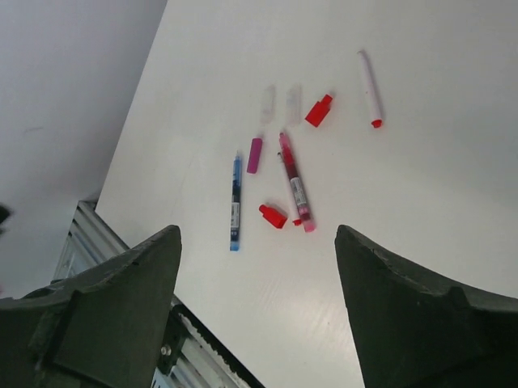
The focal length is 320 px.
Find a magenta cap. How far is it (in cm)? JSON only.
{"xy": [255, 155], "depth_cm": 37.5}
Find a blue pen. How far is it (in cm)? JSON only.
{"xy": [235, 201], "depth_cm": 38.2}
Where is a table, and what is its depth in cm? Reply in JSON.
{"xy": [421, 161], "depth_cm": 26.9}
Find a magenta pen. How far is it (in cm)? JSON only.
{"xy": [293, 182], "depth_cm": 33.5}
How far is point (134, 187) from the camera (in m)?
0.54
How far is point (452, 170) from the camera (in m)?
0.25
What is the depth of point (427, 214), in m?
0.26
